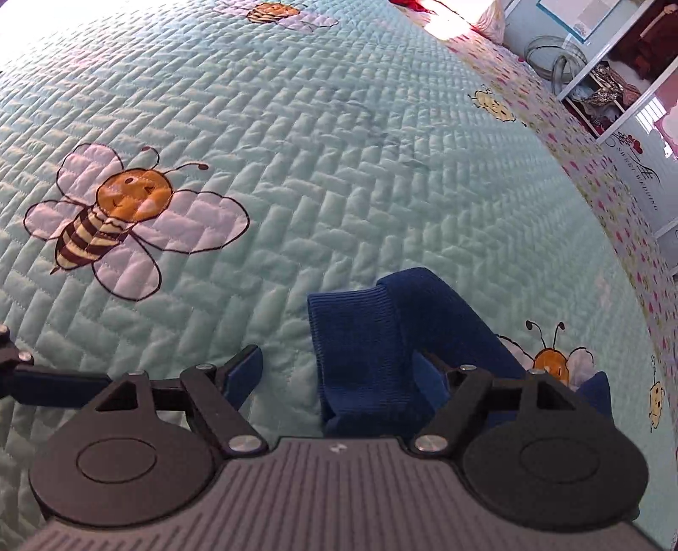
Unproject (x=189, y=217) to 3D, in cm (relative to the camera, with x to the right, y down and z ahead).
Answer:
(-8.6, -3.4, 16.3)

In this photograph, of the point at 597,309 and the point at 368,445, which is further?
the point at 597,309

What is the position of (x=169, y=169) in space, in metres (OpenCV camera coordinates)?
(-0.110, -0.069, 0.172)

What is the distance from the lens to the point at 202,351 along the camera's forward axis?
136 mm

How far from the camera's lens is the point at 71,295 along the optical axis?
0.12 metres

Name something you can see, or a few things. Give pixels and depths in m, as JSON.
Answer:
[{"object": "cuff", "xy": [359, 338], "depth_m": 0.155}, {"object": "bedspread", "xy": [295, 127], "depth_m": 0.225}]

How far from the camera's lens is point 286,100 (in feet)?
0.78

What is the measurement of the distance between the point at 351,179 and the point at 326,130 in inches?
2.14

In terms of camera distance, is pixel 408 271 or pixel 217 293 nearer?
pixel 217 293

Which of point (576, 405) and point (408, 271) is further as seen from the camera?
point (408, 271)

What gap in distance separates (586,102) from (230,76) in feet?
7.13

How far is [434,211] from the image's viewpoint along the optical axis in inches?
9.30

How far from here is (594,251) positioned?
0.35 meters

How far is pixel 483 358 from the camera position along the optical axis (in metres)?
0.17

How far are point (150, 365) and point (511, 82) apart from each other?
0.91 metres

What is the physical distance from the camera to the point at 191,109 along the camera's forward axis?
7.86 inches

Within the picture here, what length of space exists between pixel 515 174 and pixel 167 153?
0.36m

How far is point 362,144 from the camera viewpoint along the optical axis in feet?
0.80
